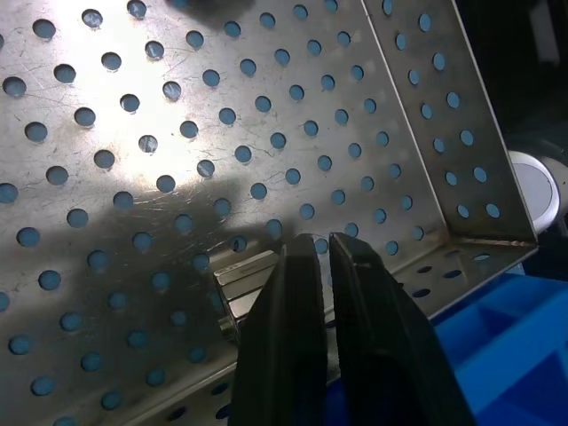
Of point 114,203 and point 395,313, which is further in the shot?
point 114,203

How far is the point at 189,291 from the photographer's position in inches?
4.84

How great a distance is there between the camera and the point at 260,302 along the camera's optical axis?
0.241 ft

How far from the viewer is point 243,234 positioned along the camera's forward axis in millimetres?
130

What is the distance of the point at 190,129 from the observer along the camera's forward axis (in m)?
0.125

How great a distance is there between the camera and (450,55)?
130 millimetres

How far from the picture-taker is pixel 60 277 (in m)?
0.109

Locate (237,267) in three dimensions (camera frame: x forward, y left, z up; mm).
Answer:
(125, 17, -19)

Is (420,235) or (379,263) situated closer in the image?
(379,263)

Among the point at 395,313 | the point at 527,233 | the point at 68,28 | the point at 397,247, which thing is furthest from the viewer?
the point at 397,247

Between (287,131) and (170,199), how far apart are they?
0.051 metres

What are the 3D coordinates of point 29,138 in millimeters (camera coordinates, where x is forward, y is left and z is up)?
(108, 81, 24)

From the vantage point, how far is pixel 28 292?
0.106 m

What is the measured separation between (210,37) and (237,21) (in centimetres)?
1.3

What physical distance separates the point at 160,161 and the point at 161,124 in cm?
1.3

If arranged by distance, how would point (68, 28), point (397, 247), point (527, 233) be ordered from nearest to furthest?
point (68, 28)
point (527, 233)
point (397, 247)

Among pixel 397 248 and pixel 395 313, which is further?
pixel 397 248

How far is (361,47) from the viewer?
149mm

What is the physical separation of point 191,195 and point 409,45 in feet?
0.350

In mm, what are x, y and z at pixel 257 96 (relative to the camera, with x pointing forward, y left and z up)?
(133, 11, 45)

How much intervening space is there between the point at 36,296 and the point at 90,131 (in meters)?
0.055

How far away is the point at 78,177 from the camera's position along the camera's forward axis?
0.367 ft
